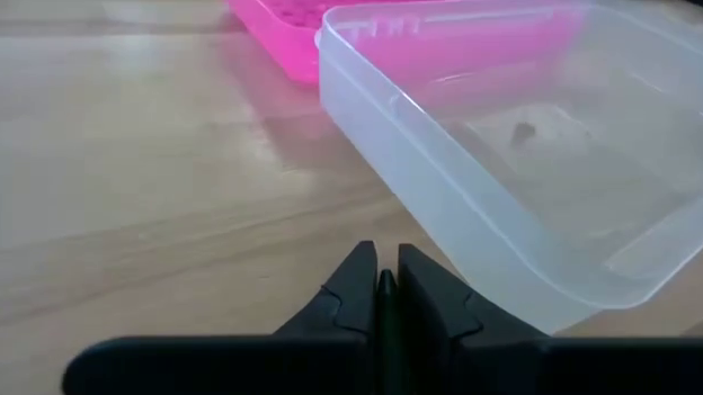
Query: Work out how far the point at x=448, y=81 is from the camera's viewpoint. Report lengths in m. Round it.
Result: Roughly 0.23 meters
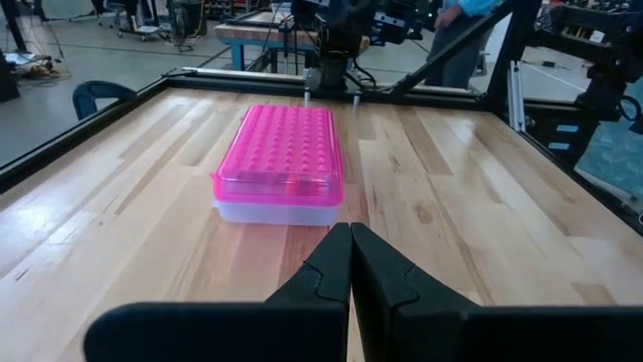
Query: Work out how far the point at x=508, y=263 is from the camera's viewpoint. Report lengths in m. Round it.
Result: Roughly 0.32 meters
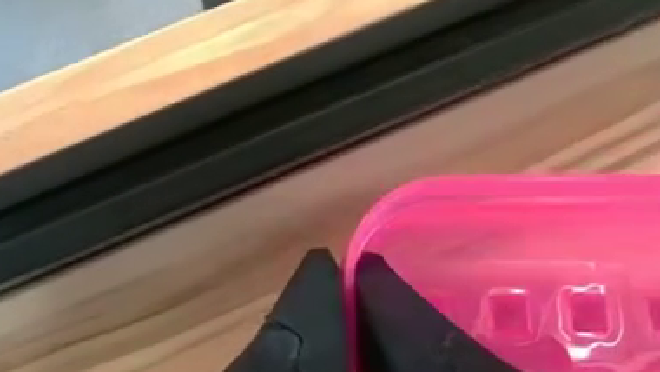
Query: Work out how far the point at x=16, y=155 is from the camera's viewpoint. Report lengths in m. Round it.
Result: Roughly 0.10 meters
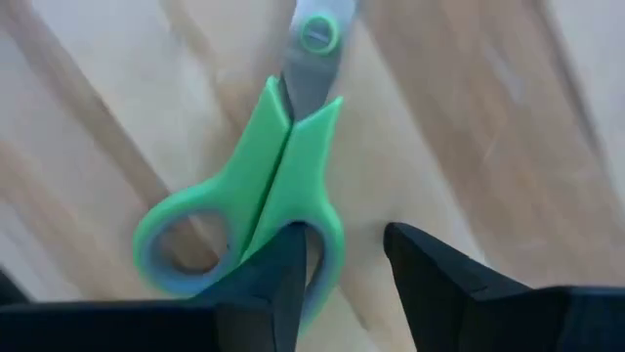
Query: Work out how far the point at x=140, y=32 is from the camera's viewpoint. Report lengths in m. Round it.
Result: Roughly 0.09 meters
